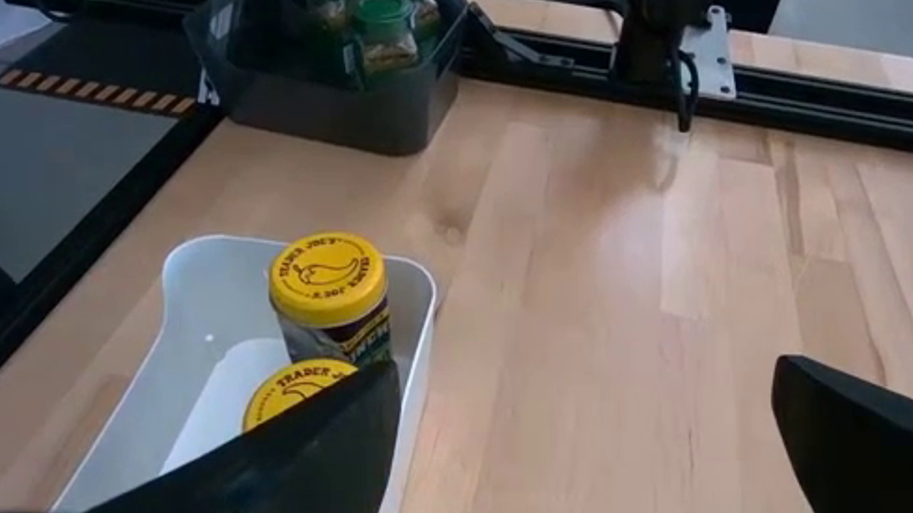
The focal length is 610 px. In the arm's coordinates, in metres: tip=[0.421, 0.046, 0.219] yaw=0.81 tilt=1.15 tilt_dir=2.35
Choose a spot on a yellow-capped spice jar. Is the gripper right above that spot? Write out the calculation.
Yellow-capped spice jar: at (329, 267)
Spot straight below the gripper: below the picture
Error right in the picture ~ -0.085 m
Error up in the picture ~ 0.126 m
Picture right, in the arm's axes = (cos(yaw), sin(yaw)) = (cos(0.81), sin(0.81)) = (0.689, 0.724)
Picture up, in the arm's axes = (-sin(yaw), cos(yaw)) = (-0.724, 0.689)
Move = error right * picture right + error up * picture up = -0.085 * (0.689, 0.724) + 0.126 * (-0.724, 0.689) = (-0.150, 0.025) m
Goal = tip + move = (0.421, 0.046) + (-0.150, 0.025) = (0.271, 0.071) m
Distance to move = sqrt((-0.150)**2 + 0.025**2) = 0.152 m
Lined up (within 0.02 m)? 0.152 >= 0.02, so no
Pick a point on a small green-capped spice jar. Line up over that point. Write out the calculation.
Small green-capped spice jar: at (383, 8)
Spot straight below the gripper: below the picture
Error right in the picture ~ -0.102 m
Error up in the picture ~ 0.378 m
Picture right, in the arm's axes = (cos(yaw), sin(yaw)) = (cos(0.81), sin(0.81)) = (0.689, 0.724)
Picture up, in the arm's axes = (-sin(yaw), cos(yaw)) = (-0.724, 0.689)
Move = error right * picture right + error up * picture up = -0.102 * (0.689, 0.724) + 0.378 * (-0.724, 0.689) = (-0.344, 0.187) m
Goal = tip + move = (0.421, 0.046) + (-0.344, 0.187) = (0.077, 0.233) m
Distance to move = sqrt((-0.344)**2 + 0.187**2) = 0.392 m
Lined up before moving (within 0.02 m)? 0.392 >= 0.02, so no
